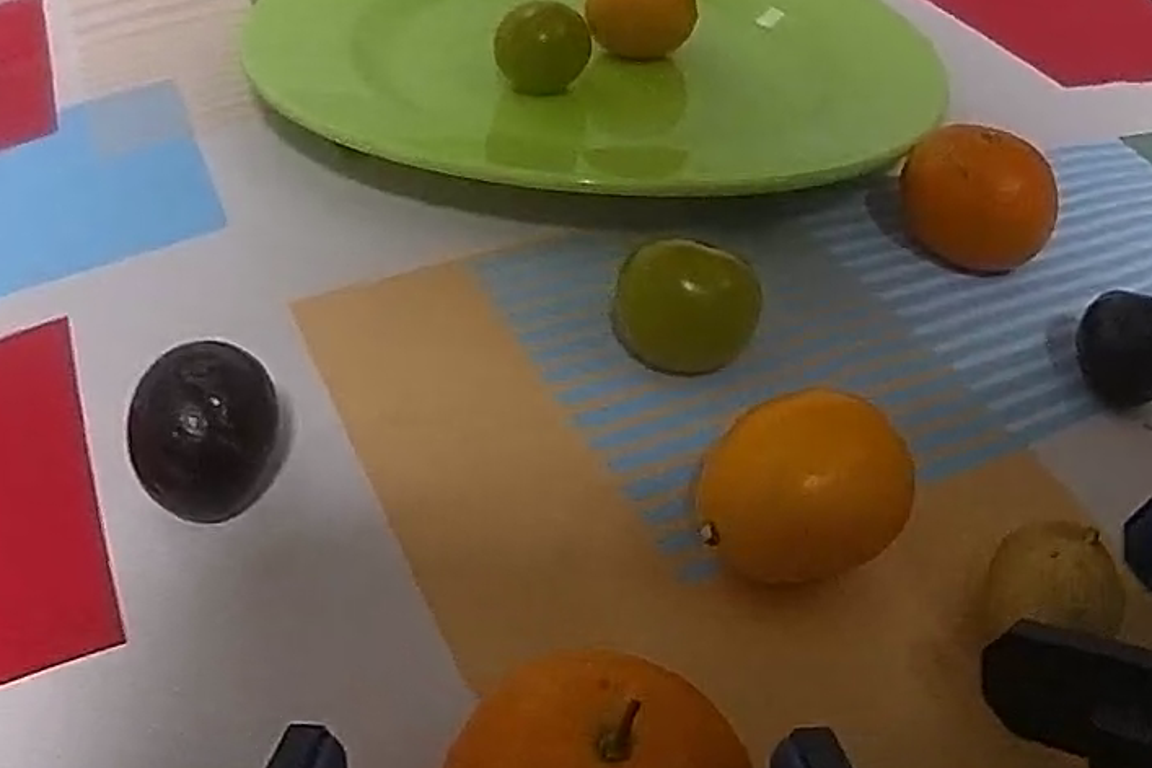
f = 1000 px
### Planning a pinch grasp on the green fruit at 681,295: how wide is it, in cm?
~2.9 centimetres.

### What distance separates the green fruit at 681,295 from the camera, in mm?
~189 millimetres.

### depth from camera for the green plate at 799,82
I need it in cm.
~28.7 centimetres.

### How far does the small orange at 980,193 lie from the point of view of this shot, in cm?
~21.8 centimetres.

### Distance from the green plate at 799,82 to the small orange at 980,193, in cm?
~9.3 centimetres.

